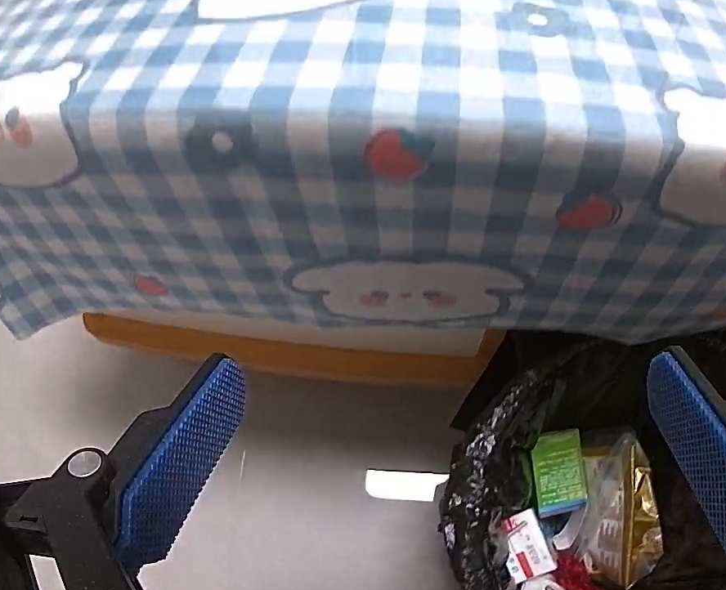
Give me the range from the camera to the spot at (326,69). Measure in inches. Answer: Roughly 6.9 in from the viewpoint.
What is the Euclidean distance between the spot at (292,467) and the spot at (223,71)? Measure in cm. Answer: 48.6 cm or so.
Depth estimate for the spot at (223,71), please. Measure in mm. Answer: The spot at (223,71) sits about 180 mm away.
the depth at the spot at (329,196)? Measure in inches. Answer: I'd estimate 7.7 in.
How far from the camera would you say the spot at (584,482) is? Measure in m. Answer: Roughly 0.412 m from the viewpoint.
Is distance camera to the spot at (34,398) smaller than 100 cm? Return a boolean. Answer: True
